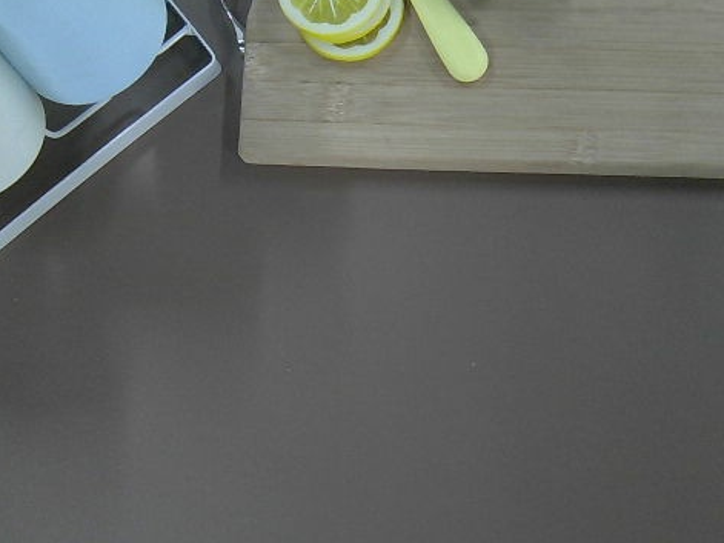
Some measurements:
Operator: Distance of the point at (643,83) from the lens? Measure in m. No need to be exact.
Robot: About 0.39 m
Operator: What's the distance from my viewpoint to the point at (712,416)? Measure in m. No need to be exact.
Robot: About 0.38 m
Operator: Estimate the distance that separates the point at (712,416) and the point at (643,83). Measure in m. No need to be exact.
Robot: About 0.18 m
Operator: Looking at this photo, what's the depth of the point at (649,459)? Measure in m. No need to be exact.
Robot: About 0.37 m
